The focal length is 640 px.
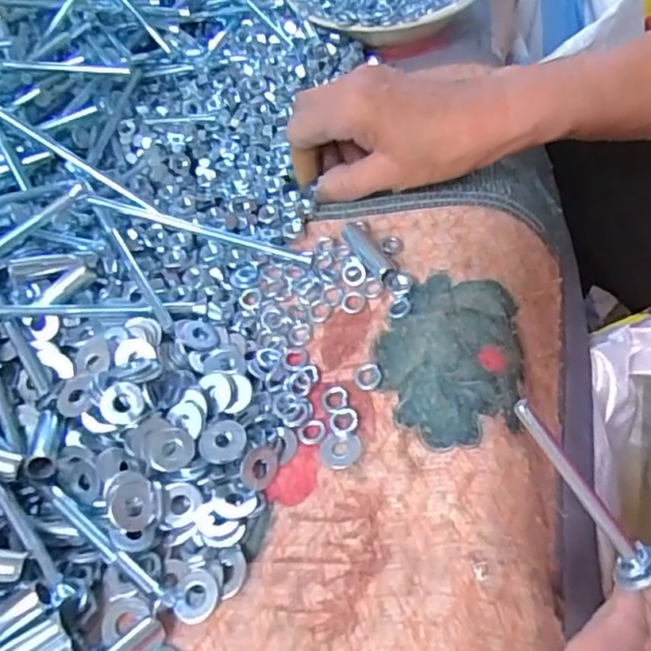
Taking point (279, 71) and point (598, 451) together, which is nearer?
point (598, 451)

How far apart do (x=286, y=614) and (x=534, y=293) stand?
20.3 cm

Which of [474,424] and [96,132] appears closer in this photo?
[474,424]

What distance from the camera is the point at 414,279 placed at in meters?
0.34

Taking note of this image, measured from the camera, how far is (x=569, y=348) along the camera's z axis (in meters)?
0.37

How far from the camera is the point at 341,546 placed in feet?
0.89

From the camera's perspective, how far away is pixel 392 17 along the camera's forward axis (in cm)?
45.8

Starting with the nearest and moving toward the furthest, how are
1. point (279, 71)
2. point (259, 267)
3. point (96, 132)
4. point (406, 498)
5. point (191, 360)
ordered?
point (406, 498), point (191, 360), point (259, 267), point (96, 132), point (279, 71)

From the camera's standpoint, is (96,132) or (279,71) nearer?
(96,132)

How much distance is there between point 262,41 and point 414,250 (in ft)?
0.77

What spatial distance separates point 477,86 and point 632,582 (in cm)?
25.1

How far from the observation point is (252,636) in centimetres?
25.8

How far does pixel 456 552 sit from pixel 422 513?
21 millimetres

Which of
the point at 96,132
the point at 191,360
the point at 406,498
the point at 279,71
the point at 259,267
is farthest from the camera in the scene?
the point at 279,71

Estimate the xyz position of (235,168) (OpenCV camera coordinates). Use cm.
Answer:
(-5.8, -10.7, 42.1)

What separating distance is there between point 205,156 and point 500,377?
0.817ft

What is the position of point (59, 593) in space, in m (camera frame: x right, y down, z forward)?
(-0.100, 0.099, 0.265)

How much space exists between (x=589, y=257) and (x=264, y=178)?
0.25 m

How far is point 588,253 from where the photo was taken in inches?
18.41

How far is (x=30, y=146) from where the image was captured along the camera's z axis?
39.6 cm

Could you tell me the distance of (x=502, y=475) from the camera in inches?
10.83

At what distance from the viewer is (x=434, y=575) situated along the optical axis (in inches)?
9.82

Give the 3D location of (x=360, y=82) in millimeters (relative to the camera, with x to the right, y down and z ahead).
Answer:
(20, -138, 345)
